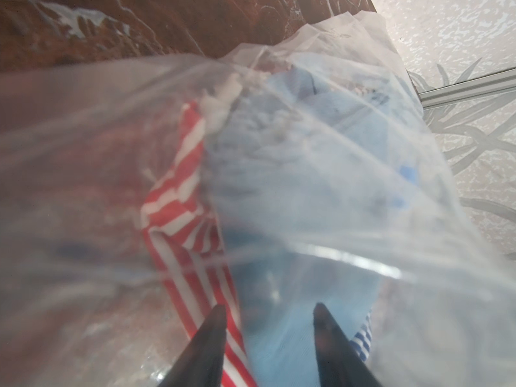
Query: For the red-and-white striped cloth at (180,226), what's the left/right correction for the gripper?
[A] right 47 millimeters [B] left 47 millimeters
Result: [B] left 47 millimeters
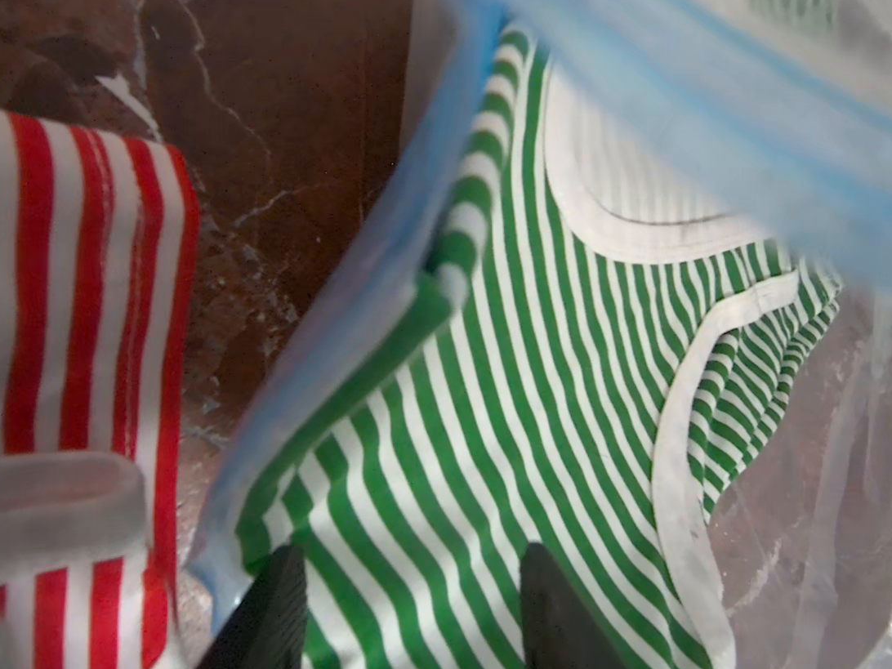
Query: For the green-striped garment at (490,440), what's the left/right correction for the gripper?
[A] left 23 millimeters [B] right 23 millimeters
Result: [B] right 23 millimeters
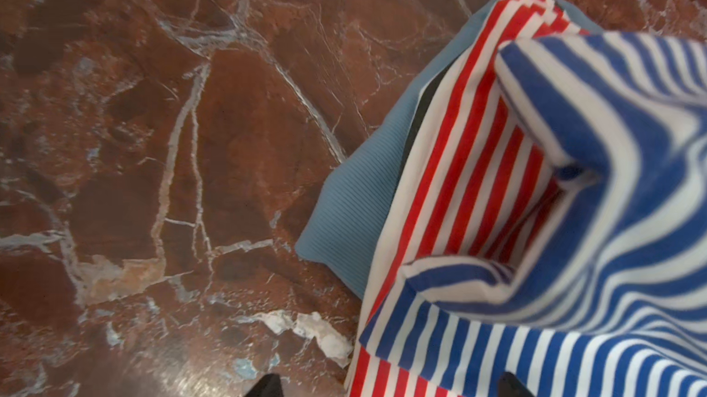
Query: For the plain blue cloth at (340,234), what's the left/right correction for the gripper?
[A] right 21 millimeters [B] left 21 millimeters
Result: [B] left 21 millimeters
